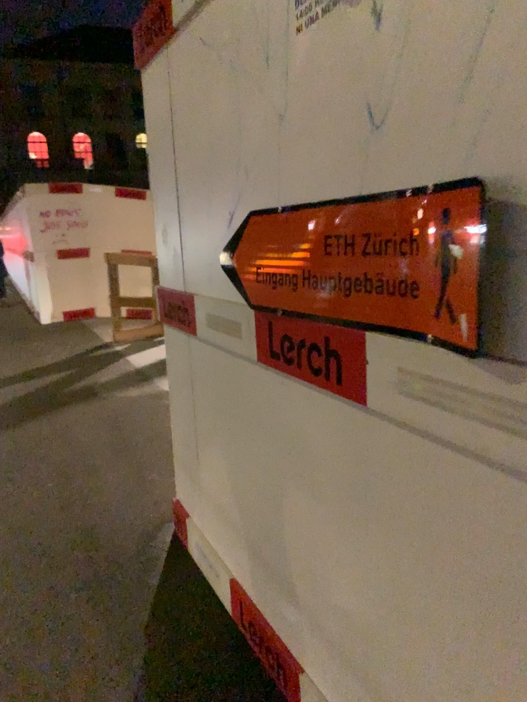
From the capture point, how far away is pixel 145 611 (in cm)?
211

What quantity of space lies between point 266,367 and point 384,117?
2.35ft

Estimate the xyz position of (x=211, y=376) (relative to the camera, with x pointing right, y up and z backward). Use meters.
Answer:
(-0.17, -0.11, -2.00)

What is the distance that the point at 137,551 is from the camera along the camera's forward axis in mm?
2506

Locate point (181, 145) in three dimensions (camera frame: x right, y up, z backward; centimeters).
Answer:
(-27, 66, -196)

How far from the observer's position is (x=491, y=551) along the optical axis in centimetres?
89

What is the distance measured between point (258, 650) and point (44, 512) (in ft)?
5.06

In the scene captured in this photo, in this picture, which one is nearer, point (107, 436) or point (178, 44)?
point (178, 44)

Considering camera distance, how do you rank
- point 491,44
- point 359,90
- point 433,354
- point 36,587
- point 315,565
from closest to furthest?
point 491,44 < point 433,354 < point 359,90 < point 315,565 < point 36,587

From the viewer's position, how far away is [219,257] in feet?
5.46

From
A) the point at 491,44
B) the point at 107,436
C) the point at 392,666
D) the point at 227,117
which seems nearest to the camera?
the point at 491,44

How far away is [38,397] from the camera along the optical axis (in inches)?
196

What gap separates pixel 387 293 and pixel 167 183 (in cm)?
129

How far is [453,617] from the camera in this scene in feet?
3.30

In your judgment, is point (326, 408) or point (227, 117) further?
point (227, 117)

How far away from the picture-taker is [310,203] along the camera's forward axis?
1250 mm

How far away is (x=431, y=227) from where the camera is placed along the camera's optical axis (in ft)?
2.99

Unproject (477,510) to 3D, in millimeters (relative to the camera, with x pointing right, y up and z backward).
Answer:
(333, -259, -912)

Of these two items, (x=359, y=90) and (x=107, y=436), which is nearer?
(x=359, y=90)

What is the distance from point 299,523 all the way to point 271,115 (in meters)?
0.99

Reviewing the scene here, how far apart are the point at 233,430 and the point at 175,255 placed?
657 mm

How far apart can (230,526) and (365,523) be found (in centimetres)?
85

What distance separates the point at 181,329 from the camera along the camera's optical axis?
218 centimetres
